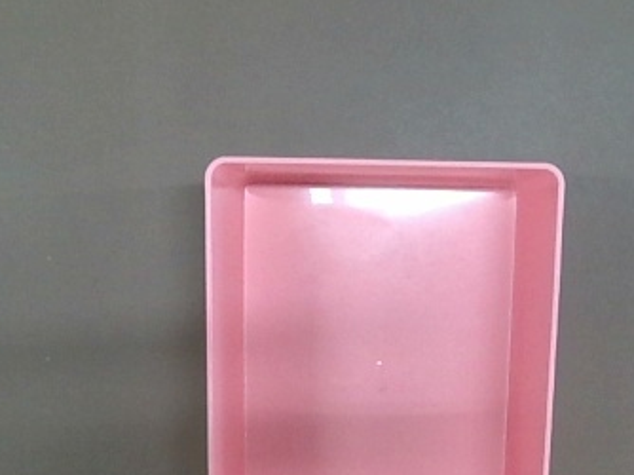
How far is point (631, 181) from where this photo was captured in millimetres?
581

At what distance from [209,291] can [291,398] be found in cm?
14.3

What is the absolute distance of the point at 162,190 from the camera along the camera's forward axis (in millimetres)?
605

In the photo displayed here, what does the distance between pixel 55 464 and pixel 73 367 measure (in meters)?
0.09

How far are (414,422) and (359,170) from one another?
219mm

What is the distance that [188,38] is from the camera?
0.60m

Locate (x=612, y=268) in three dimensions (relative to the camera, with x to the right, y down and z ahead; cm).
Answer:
(24.1, 2.5, 58.4)

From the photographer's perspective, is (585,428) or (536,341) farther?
(585,428)

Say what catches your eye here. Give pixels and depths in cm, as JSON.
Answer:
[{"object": "pink bin", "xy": [382, 382], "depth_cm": 59.8}]

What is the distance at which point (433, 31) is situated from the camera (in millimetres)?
588

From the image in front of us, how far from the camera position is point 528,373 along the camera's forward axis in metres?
0.54

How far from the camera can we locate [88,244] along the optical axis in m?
0.61

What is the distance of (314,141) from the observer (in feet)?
1.96

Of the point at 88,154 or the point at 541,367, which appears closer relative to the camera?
the point at 541,367

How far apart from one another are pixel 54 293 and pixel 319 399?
0.767 feet

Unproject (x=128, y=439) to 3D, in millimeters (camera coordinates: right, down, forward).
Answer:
(-158, 170, 613)

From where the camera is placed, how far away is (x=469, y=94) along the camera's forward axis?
58.8 cm

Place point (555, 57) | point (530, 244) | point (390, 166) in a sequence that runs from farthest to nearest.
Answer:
point (555, 57)
point (530, 244)
point (390, 166)
